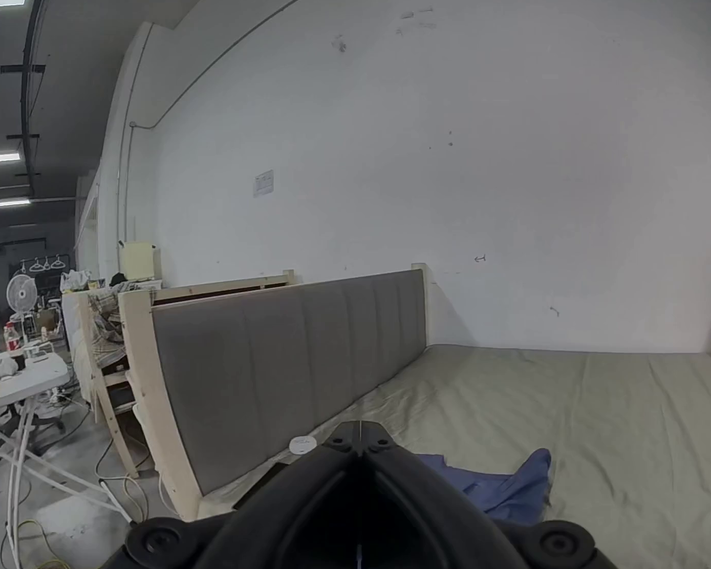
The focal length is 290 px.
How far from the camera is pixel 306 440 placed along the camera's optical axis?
58.1 centimetres

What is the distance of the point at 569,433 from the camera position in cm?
47.4

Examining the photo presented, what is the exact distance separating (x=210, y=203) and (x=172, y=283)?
1.305 metres

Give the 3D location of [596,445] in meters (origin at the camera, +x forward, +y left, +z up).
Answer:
(0.402, -0.501, -0.328)

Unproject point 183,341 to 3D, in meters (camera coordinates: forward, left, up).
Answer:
(0.410, 0.277, -0.088)

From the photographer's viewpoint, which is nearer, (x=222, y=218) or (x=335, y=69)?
(x=335, y=69)

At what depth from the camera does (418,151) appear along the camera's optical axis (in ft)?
4.290

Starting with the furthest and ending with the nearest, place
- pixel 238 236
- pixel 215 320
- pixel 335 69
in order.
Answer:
pixel 238 236 → pixel 335 69 → pixel 215 320

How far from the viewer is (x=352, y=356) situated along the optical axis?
794 millimetres

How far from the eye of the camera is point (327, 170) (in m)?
1.617

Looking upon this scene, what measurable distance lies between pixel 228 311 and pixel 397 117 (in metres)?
1.331

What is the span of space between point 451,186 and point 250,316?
1.087 m

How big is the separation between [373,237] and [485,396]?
98.6 centimetres

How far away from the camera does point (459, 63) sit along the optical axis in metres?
1.121

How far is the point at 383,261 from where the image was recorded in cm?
148.1

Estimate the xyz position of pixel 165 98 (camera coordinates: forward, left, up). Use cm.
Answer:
(273.2, 244.7, 241.8)

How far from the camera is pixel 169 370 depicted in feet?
1.260

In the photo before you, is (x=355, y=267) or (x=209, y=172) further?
(x=209, y=172)

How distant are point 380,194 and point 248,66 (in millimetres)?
1917

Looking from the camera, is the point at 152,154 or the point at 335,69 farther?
the point at 152,154

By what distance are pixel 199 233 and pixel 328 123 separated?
1.697m

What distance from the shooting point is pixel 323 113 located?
1.602 m

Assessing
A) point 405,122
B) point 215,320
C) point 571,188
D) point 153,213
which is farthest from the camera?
point 153,213
